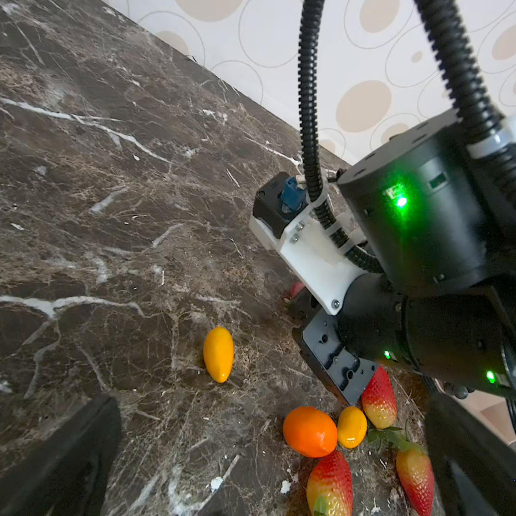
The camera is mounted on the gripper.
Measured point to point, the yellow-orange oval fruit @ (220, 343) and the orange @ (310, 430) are 9.7 centimetres apart.
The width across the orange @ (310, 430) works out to 4.4 centimetres.
